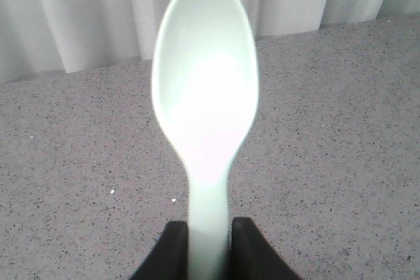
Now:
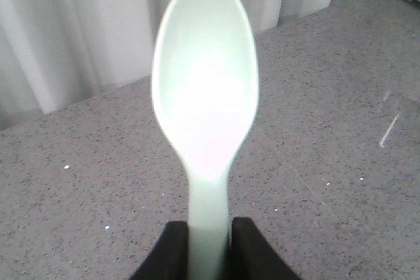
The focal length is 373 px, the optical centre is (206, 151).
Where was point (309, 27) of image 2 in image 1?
out of view
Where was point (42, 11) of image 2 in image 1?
out of view
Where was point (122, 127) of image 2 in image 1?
[284, 66]
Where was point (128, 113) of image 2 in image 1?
[290, 56]
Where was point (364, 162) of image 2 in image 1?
out of view
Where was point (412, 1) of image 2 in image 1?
out of view
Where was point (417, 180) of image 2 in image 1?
out of view
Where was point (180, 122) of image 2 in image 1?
moved
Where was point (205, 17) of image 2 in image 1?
moved
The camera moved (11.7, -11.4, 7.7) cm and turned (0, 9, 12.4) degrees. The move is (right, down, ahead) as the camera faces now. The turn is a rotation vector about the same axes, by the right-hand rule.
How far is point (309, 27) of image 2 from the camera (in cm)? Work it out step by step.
Match in image 1: out of view, so can't triangulate
Estimated depth ≈ 66.6 cm
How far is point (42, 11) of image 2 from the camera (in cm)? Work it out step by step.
Match in image 1: out of view, so can't triangulate
Estimated depth ≈ 46.7 cm
